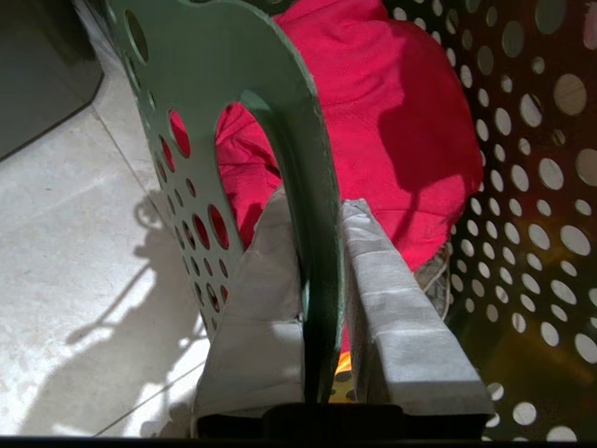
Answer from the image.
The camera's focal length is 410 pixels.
1. distance camera the spot at pixel 63,123
Answer in a sentence.
The spot at pixel 63,123 appears at a camera distance of 0.610 m.
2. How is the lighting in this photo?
Bright light falls on part of the scene and casts strong shadows, while other areas are dark.
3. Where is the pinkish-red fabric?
It is inside the green basket with holes in its sides.
4. Estimate how far from the lens the pale floor seen at 40,261 is. Answer in a sentence.
From the lens, the pale floor seen at 40,261 is about 0.572 m away.
5. Report the depth value at the spot at pixel 115,298. Answer in a sentence.
Judging by eye, the spot at pixel 115,298 is 0.596 m from the camera.
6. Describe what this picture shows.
A gripper with pale, wrapped fingers is around the edge of a green plastic basket with round holes, which has bright pinkish-red fabric in it, above a light floor.
